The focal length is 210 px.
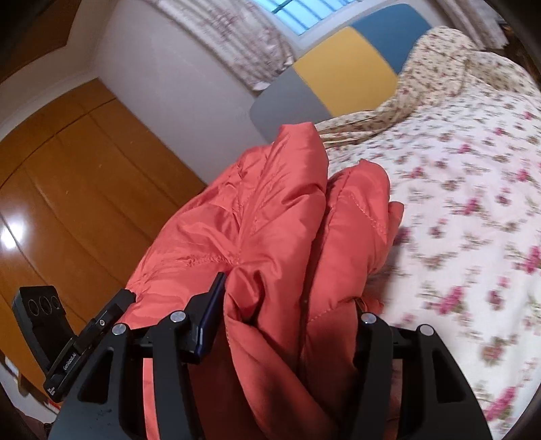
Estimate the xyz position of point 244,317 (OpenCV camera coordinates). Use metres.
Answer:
(-0.012, 0.043, 0.092)

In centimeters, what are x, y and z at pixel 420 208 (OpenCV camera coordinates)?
(20.4, -2.6, 22.9)

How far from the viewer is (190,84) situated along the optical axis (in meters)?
1.21

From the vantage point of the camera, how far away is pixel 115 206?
123.9cm

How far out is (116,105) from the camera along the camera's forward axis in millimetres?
1376

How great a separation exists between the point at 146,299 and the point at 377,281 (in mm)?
235

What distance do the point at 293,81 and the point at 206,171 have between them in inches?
48.41

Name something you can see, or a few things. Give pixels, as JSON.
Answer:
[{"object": "wooden wardrobe", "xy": [67, 176]}, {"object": "bed", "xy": [456, 203]}]

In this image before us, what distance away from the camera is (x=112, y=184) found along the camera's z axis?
1250 millimetres

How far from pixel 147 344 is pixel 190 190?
6.210ft

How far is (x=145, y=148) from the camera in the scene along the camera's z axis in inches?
60.79

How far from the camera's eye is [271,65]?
90.5 cm

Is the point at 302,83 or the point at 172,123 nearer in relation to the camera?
the point at 302,83

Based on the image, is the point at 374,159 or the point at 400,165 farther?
the point at 374,159

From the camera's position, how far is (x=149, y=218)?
4.674 feet

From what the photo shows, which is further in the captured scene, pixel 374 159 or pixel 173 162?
pixel 173 162

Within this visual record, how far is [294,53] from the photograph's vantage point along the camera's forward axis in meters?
0.88

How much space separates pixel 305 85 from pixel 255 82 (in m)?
0.39
